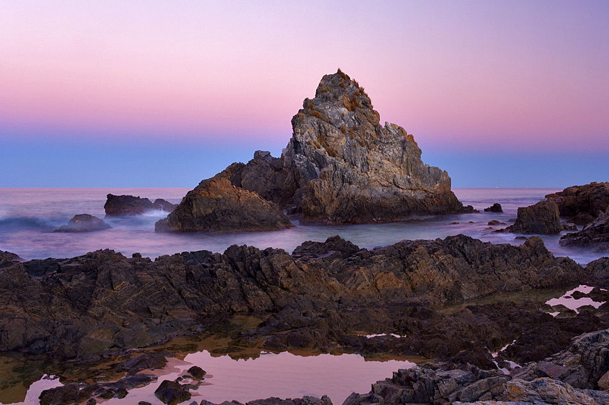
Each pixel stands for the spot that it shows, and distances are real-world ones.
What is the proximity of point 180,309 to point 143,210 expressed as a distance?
1105 inches

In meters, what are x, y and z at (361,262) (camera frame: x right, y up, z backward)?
(1.39, -1.47, -11.73)

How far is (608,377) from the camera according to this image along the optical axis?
14.2ft

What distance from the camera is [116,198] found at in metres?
38.0

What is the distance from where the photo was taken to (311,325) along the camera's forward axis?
28.9 feet

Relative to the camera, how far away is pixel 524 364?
6.78 meters

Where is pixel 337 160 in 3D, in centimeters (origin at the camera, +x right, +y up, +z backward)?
(241, 308, -3558)

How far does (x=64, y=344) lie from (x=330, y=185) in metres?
27.1

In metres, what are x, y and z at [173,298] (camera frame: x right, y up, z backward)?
(-2.69, -1.96, -9.92)

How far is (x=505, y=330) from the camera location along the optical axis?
8288 millimetres

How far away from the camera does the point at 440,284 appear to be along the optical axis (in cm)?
1145

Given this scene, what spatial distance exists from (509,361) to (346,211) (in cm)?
2589

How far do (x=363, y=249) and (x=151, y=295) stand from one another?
18.7 ft

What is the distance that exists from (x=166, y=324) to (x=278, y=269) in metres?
2.84

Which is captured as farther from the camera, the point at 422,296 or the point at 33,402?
the point at 422,296

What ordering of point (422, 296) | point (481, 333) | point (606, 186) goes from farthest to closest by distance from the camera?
point (606, 186) → point (422, 296) → point (481, 333)

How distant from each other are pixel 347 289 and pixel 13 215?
32.3m

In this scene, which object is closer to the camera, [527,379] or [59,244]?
[527,379]

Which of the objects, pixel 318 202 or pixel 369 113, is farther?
pixel 369 113

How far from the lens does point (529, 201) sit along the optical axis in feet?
242

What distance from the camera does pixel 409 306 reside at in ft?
35.0

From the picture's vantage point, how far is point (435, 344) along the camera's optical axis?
7.51 m

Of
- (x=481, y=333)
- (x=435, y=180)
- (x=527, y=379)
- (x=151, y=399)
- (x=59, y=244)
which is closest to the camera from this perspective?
(x=527, y=379)
